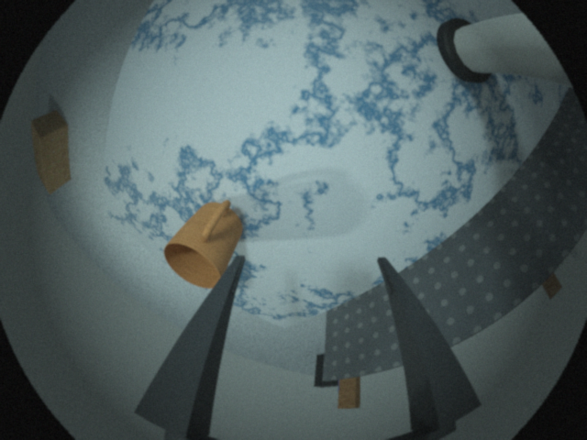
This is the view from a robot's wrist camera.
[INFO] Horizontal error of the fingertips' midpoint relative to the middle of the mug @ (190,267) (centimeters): 17.8
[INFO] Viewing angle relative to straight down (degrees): 36
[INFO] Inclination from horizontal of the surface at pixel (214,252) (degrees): 89
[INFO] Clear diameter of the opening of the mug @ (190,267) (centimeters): 8.9
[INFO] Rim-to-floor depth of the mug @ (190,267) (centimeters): 9.4
